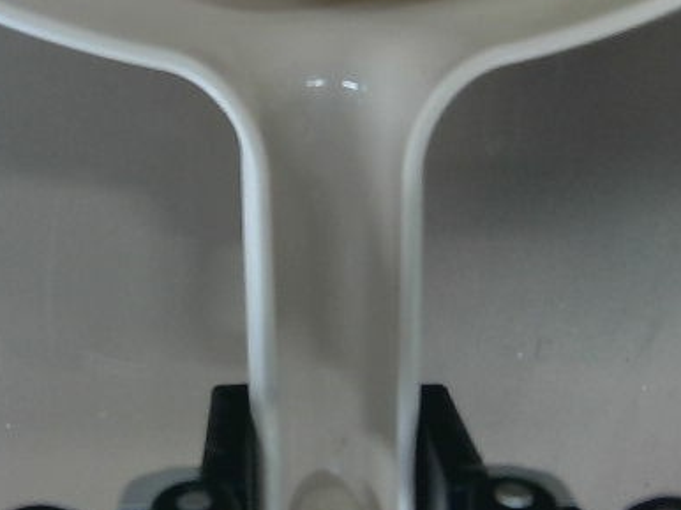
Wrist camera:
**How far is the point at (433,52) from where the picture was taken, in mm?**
Measured from the camera, the point at (433,52) is 148 millimeters away.

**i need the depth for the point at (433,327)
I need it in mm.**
From the viewpoint of this photo, the point at (433,327) is 234 millimeters away.

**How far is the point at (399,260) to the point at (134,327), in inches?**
Taking depth into account, the point at (399,260) and the point at (134,327) are 4.1 inches apart.

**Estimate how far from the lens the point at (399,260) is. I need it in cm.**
The depth of the point at (399,260) is 14.8 centimeters.

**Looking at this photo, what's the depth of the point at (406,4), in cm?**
Relative to the camera, the point at (406,4) sits at a depth of 17.3 centimeters.

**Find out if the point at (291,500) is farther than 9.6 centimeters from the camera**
yes

